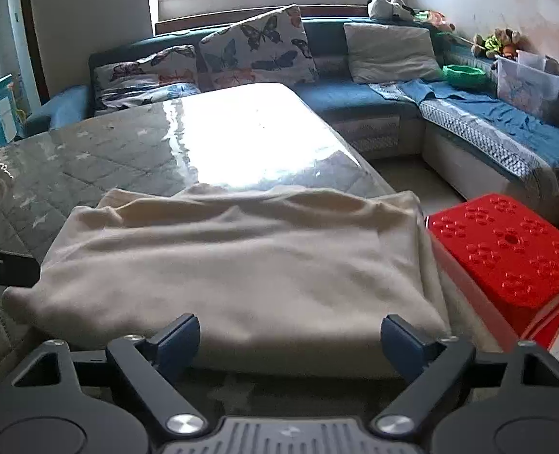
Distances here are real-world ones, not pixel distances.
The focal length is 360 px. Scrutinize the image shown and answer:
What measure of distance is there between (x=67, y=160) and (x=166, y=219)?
0.287 m

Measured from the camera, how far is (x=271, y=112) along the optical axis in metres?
0.512

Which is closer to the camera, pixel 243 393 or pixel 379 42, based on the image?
pixel 243 393

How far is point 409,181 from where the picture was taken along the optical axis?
65.73 inches

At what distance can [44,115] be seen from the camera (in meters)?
1.305

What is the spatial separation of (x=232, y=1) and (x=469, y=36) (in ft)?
5.904

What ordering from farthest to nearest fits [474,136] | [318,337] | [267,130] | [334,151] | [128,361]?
[474,136] > [267,130] > [334,151] > [318,337] > [128,361]

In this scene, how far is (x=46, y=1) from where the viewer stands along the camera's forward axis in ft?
5.112

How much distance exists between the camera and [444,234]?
0.581 m

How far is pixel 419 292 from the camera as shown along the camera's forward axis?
18.6 cm

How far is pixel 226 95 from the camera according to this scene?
2.060ft

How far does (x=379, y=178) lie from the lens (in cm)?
33.4

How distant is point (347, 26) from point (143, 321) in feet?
7.535

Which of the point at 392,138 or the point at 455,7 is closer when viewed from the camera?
the point at 392,138

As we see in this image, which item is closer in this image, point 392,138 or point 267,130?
point 267,130

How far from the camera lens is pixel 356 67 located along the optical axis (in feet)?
6.645

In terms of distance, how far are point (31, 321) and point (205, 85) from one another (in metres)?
1.978

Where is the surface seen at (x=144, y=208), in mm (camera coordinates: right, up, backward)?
(-115, 16, -287)

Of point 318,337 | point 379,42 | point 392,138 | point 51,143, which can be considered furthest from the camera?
point 379,42

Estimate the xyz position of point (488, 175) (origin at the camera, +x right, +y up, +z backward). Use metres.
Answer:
(0.854, 0.219, -1.266)

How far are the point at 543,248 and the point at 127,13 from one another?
2.378 meters

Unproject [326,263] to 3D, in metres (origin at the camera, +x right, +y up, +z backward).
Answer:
(0.029, -0.023, -0.217)

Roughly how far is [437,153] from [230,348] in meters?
1.709
